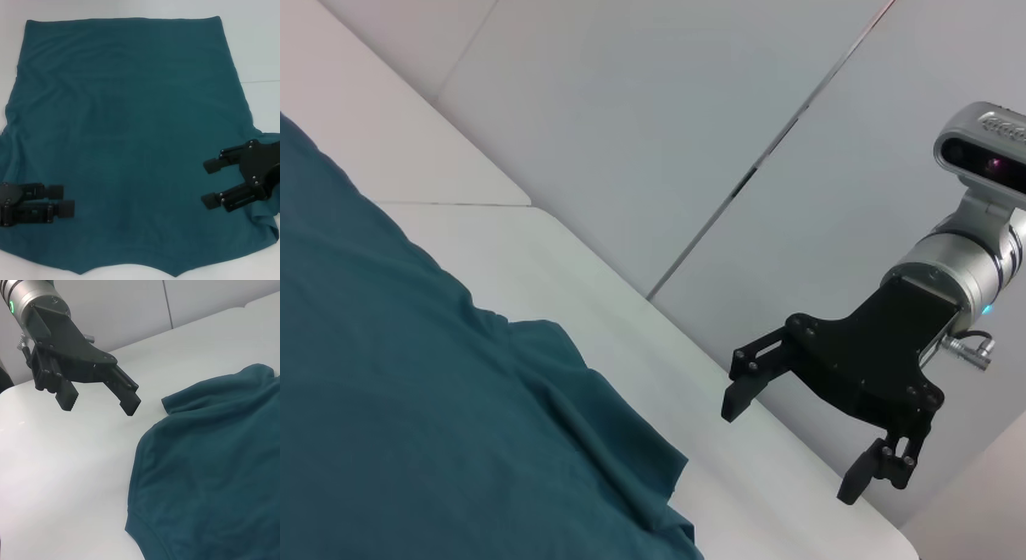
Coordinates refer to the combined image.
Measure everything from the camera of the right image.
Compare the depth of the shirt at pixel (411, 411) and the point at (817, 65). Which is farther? the point at (817, 65)
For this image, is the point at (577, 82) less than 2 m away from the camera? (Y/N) Y
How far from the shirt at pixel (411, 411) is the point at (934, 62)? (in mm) 600 mm
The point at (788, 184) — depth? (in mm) 809 mm
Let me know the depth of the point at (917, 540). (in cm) 81.6 cm
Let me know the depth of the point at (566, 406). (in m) 0.522 m
